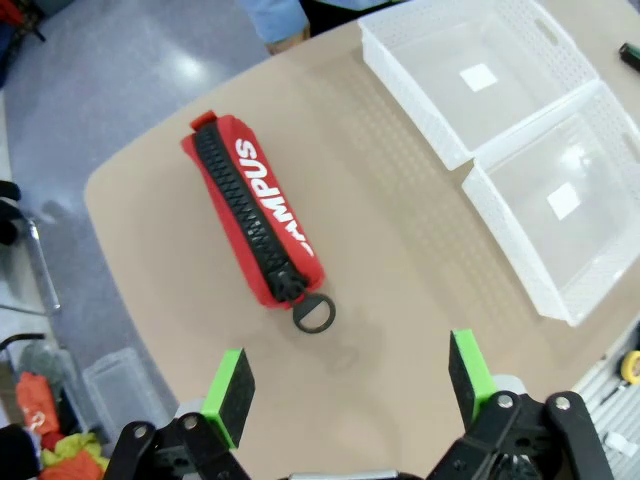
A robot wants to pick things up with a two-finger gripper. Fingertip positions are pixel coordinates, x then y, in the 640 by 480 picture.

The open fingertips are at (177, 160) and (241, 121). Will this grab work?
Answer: No

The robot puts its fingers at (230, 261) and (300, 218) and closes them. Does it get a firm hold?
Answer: Yes

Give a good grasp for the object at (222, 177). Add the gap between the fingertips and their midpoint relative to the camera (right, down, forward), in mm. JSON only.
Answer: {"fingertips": [[220, 248], [310, 218]], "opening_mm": 89, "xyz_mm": [-54, -12, 333]}

